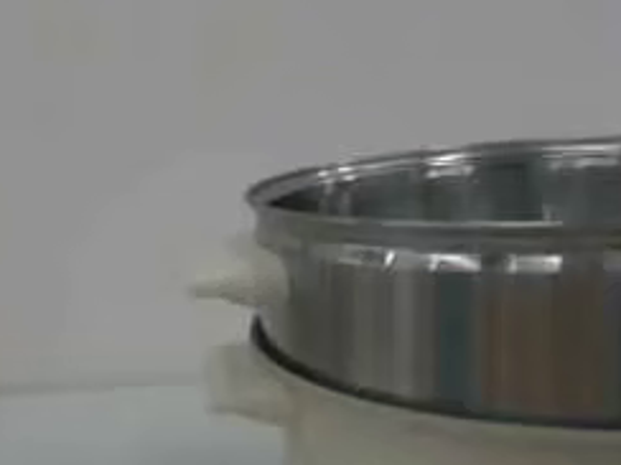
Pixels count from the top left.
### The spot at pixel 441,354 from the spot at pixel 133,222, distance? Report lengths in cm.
48.5

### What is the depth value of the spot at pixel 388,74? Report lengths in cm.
76.2

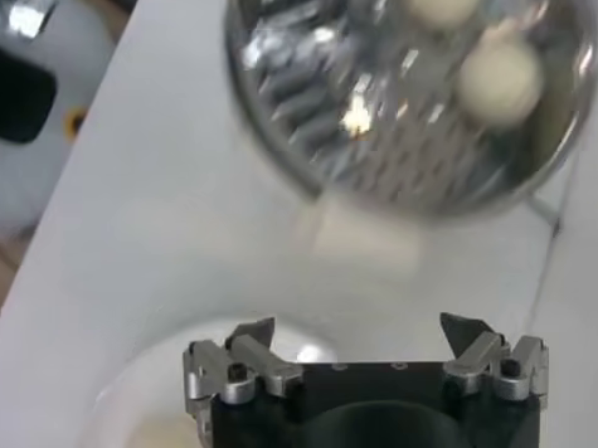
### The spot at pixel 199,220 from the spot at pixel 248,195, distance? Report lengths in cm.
6.1

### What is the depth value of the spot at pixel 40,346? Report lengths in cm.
43.8

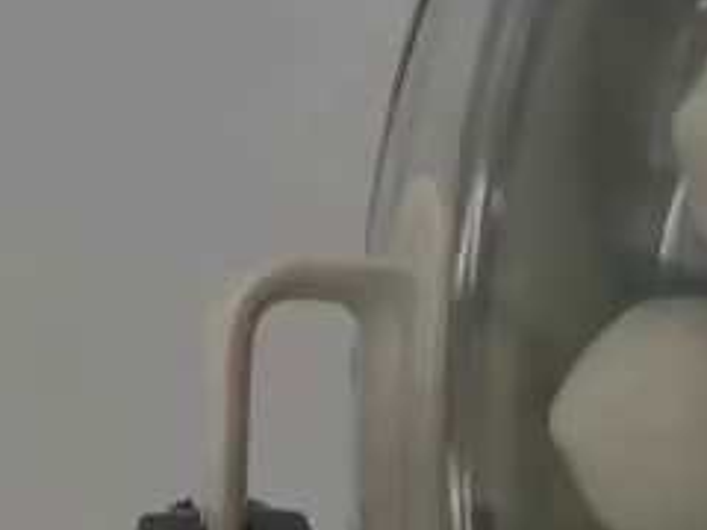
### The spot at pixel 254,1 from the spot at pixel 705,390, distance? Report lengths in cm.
31.4

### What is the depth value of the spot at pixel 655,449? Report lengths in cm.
27.7

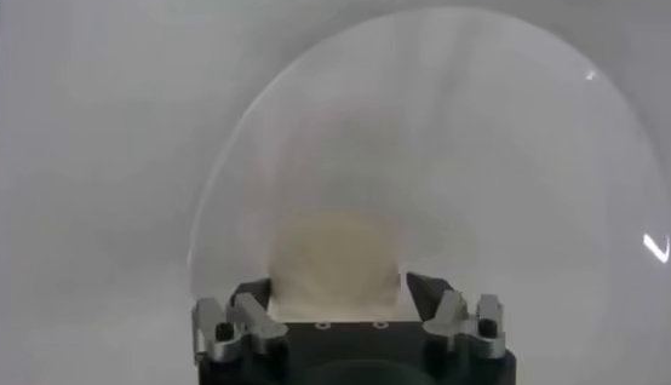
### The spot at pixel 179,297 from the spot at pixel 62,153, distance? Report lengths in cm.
10.3

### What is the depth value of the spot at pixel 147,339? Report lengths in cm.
22.7

